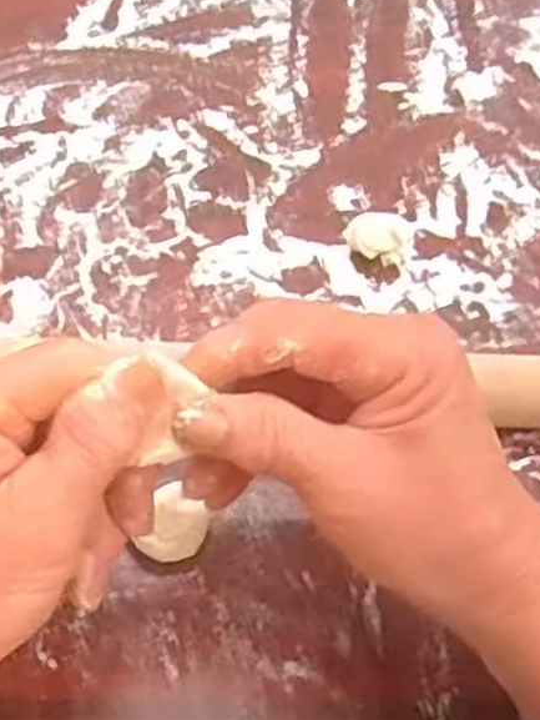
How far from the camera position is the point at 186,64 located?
0.480 meters

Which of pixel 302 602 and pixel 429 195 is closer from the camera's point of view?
pixel 302 602

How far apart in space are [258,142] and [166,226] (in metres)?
0.072

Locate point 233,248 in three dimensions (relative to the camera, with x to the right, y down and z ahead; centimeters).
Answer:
(-1.6, -4.8, 41.0)

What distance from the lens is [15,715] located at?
29.3 cm

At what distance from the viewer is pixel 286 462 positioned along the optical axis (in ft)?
0.826

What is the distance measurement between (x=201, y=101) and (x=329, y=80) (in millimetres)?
69

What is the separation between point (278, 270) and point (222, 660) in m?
0.167

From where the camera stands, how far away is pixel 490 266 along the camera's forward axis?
0.420 metres

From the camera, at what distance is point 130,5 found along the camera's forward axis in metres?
0.504

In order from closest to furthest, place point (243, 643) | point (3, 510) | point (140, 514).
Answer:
1. point (3, 510)
2. point (140, 514)
3. point (243, 643)

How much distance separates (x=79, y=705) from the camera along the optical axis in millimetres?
296

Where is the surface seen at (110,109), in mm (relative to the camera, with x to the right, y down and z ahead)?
(-78, -122, 454)

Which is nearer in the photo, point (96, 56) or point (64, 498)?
point (64, 498)

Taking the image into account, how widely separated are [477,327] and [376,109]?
0.450 ft

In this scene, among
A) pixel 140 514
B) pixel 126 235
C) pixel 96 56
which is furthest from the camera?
pixel 96 56

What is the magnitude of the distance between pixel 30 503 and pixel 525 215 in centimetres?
28.9

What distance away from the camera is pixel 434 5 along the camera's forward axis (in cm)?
53.4

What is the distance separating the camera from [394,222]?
0.408 meters

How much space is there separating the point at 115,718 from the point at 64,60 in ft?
1.063

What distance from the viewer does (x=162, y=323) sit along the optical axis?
1.255ft

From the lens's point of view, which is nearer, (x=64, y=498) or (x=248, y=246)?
(x=64, y=498)

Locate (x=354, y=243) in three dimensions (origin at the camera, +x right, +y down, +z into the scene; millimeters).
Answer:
(36, -50, 412)
